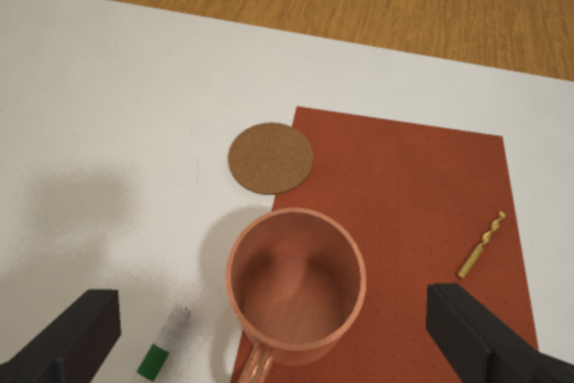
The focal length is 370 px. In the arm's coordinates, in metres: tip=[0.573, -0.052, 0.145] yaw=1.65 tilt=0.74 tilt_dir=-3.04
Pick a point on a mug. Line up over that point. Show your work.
Mug: at (291, 292)
Going straight down, the gripper lands at: (280, 367)
Gap right in the image ~ 0.010 m
Gap up in the image ~ 0.050 m
Image right, in the arm's axes = (cos(yaw), sin(yaw)) = (cos(1.65), sin(1.65)) = (-0.079, 0.997)
Image up, in the arm's axes = (-sin(yaw), cos(yaw)) = (-0.997, -0.079)
Move = gap right * image right + gap up * image up = 0.010 * (-0.079, 0.997) + 0.050 * (-0.997, -0.079) = (-0.051, 0.006) m
New position = tip + move = (0.573, -0.052) + (-0.051, 0.006) = (0.522, -0.046) m
Distance to move = sqrt((-0.051)**2 + 0.006**2) = 0.051 m
Lined up before the move (within 0.02 m)? 0.051 >= 0.02, so no
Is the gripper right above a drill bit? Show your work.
Drill bit: at (478, 248)
Going straight down, the gripper lands at: (280, 367)
Gap right in the image ~ 0.169 m
Gap up in the image ~ 0.082 m
Image right, in the arm's axes = (cos(yaw), sin(yaw)) = (cos(1.65), sin(1.65)) = (-0.079, 0.997)
Image up, in the arm's axes = (-sin(yaw), cos(yaw)) = (-0.997, -0.079)
Move = gap right * image right + gap up * image up = 0.169 * (-0.079, 0.997) + 0.082 * (-0.997, -0.079) = (-0.095, 0.162) m
New position = tip + move = (0.573, -0.052) + (-0.095, 0.162) = (0.478, 0.110) m
Distance to move = sqrt((-0.095)**2 + 0.162**2) = 0.188 m
Lined up (within 0.02 m)? 0.188 >= 0.02, so no
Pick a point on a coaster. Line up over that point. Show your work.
Coaster: at (270, 158)
Going straight down, the gripper lands at: (280, 367)
Gap right in the image ~ -0.004 m
Gap up in the image ~ 0.179 m
Image right, in the arm's axes = (cos(yaw), sin(yaw)) = (cos(1.65), sin(1.65)) = (-0.079, 0.997)
Image up, in the arm's axes = (-sin(yaw), cos(yaw)) = (-0.997, -0.079)
Move = gap right * image right + gap up * image up = -0.004 * (-0.079, 0.997) + 0.179 * (-0.997, -0.079) = (-0.178, -0.018) m
New position = tip + move = (0.573, -0.052) + (-0.178, -0.018) = (0.395, -0.070) m
Distance to move = sqrt((-0.178)**2 + (-0.018)**2) = 0.179 m
Lined up before the move (within 0.02 m)? 0.179 >= 0.02, so no
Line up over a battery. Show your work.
Battery: at (164, 342)
Going straight down, the gripper lands at: (280, 367)
Gap right in the image ~ -0.083 m
Gap up in the image ~ 0.016 m
Image right, in the arm's axes = (cos(yaw), sin(yaw)) = (cos(1.65), sin(1.65)) = (-0.079, 0.997)
Image up, in the arm's axes = (-sin(yaw), cos(yaw)) = (-0.997, -0.079)
Move = gap right * image right + gap up * image up = -0.083 * (-0.079, 0.997) + 0.016 * (-0.997, -0.079) = (-0.009, -0.084) m
New position = tip + move = (0.573, -0.052) + (-0.009, -0.084) = (0.564, -0.136) m
Distance to move = sqrt((-0.009)**2 + (-0.084)**2) = 0.084 m
Lined up before the move (within 0.02 m)? 0.084 >= 0.02, so no
